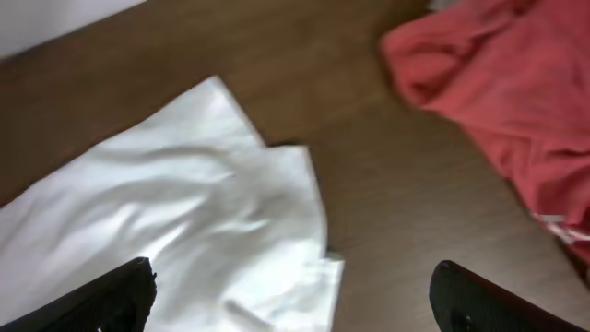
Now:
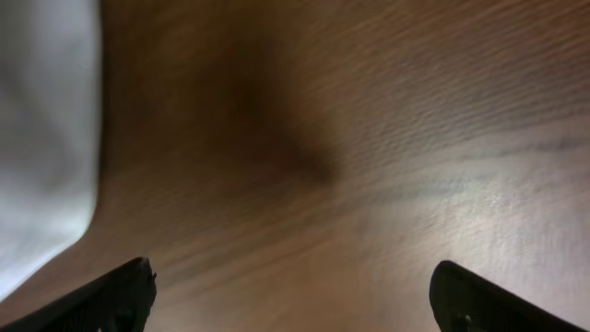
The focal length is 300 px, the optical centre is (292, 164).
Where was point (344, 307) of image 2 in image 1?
out of view
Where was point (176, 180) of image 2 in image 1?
out of view
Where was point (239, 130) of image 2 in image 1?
out of view
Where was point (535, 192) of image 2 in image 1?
out of view
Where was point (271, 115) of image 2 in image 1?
out of view
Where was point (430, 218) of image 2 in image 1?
out of view
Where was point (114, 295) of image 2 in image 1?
on the gripper
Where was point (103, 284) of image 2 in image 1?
on the gripper
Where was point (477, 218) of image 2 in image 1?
out of view
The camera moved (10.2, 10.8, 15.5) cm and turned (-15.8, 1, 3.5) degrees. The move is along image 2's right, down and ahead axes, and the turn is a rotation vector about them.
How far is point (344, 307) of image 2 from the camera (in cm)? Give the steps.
Same point in image 1: out of view, so can't triangulate
Depth ≈ 15.4 cm
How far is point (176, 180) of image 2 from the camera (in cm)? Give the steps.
Same point in image 1: out of view, so can't triangulate
Depth ≈ 13.5 cm
